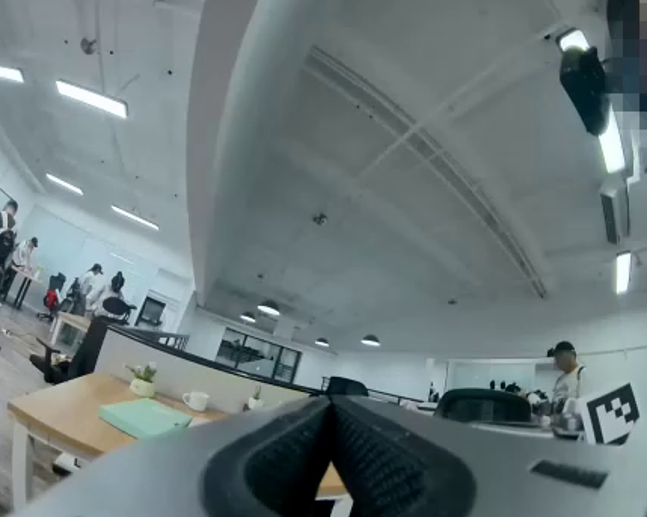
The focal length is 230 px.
### How far is the spot at column 287, row 213 from me, looking through this camera?
The camera is 3.95 m from the spot at column 287, row 213.

### Let me know the depth of the spot at column 150, row 415.
It's about 0.59 m away.

### what depth is the spot at column 261, row 258 at
5.26 m or so.

### Which has the larger distance to the camera, the spot at column 525, row 335 or the spot at column 229, row 296?
Farther: the spot at column 229, row 296

### is the spot at column 421, row 137 further away than 1 m from cam
Yes or no?
Yes

### How far off is the spot at column 525, row 335 from the spot at column 261, row 258?
roughly 6.14 m

### Has the spot at column 463, row 137 got more than 0.8 m of space between it and the camera? Yes or no?
Yes

### In three-dimensional space, how far apart are the spot at column 463, row 137 and the spot at column 150, row 415?
Estimated: 3.02 m.

